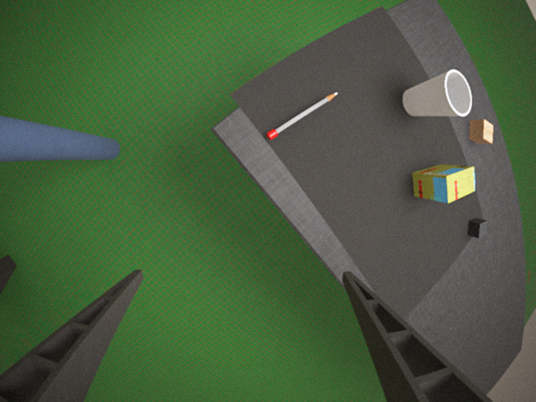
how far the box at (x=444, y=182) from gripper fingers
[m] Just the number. 0.366
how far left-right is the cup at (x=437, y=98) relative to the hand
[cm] 26.4 to the right
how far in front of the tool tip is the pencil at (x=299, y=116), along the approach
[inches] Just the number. 10.1
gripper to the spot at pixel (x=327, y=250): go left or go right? right
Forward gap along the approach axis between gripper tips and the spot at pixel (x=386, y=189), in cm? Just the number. 28.1
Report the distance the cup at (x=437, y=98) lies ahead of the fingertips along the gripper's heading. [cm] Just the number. 22.5
